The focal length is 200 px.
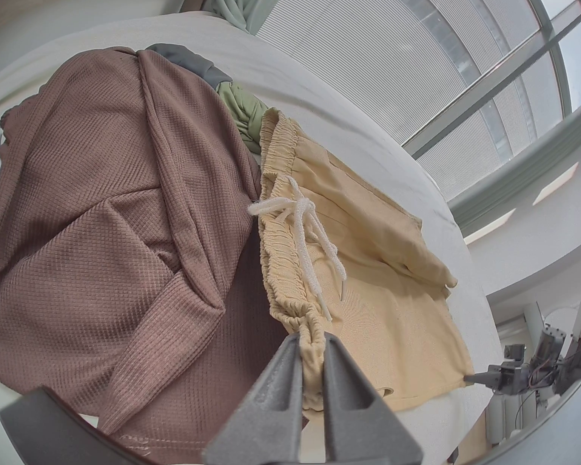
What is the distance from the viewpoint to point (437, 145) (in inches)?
44.40

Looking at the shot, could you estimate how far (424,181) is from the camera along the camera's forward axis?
0.974 metres

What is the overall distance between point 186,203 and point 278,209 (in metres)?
0.068

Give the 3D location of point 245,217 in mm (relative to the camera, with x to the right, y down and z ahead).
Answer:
(-41, -14, 176)

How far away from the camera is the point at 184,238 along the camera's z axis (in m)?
0.128

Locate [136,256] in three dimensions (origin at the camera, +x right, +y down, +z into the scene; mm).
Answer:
(-97, 15, 105)

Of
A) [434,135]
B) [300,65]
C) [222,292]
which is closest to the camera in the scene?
[222,292]

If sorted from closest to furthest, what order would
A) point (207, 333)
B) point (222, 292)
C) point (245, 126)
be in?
point (207, 333)
point (222, 292)
point (245, 126)

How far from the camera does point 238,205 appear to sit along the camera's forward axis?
17.6cm

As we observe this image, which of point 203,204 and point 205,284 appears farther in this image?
point 203,204

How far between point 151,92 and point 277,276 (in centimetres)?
19.7

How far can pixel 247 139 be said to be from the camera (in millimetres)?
251

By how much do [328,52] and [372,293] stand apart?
125.8 cm

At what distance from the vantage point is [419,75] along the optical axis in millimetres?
855

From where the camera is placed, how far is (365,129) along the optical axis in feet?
2.194

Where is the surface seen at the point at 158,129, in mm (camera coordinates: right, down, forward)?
(-107, -81, 129)

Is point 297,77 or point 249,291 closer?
point 249,291

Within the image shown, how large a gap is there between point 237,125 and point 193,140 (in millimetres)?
111

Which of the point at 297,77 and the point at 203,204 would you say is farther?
the point at 297,77

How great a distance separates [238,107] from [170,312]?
0.250m

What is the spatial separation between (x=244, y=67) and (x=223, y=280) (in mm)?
517

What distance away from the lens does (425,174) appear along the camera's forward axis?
1.155 m

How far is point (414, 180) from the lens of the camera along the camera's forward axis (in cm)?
77.7
